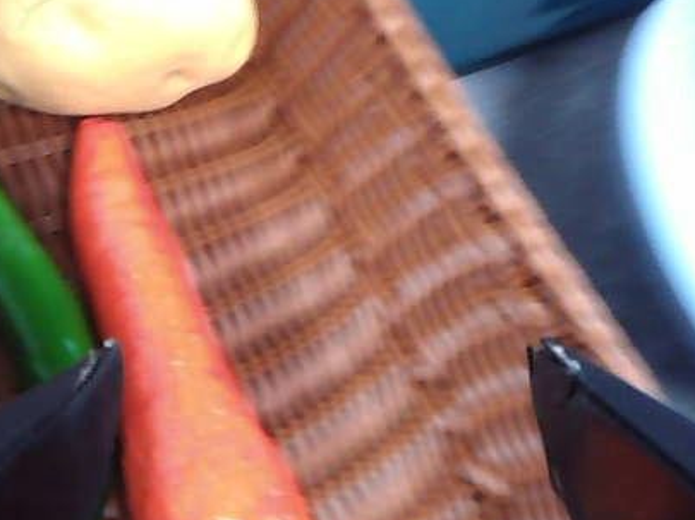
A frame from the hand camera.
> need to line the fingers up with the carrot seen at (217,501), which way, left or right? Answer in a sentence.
Relative to the end effector, the carrot seen at (217,501) falls on the left.
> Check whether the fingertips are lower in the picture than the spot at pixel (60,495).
No.
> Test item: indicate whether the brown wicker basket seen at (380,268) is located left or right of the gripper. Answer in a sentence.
In this image, the brown wicker basket seen at (380,268) sits on the gripper's right.
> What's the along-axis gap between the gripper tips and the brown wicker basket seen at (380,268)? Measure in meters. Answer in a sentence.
Measured along the approach axis, the fingertips are short of the brown wicker basket seen at (380,268) by 0.13m.
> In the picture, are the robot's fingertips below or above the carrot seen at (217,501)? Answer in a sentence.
The robot's fingertips appear above the carrot seen at (217,501) in the picture.
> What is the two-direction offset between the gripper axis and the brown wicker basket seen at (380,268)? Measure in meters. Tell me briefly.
Move the gripper 0.02m to the right and 0.04m down.
